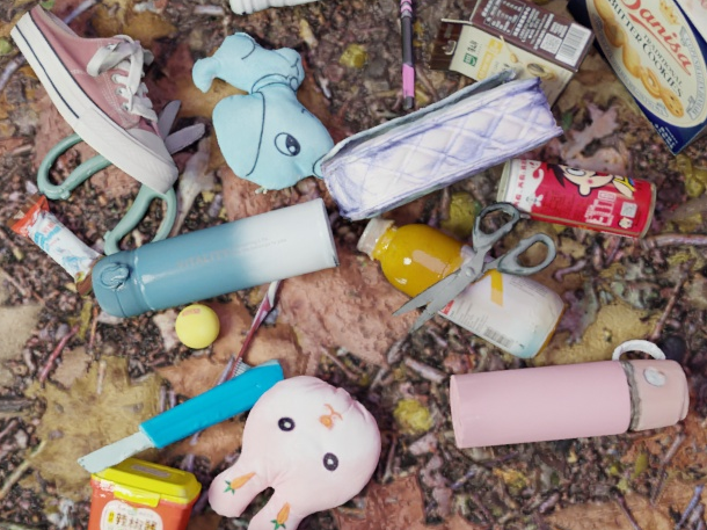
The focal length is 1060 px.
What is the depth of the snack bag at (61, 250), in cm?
100.4
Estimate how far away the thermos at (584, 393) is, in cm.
94.2
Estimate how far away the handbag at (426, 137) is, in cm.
93.5
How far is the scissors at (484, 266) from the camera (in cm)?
91.2
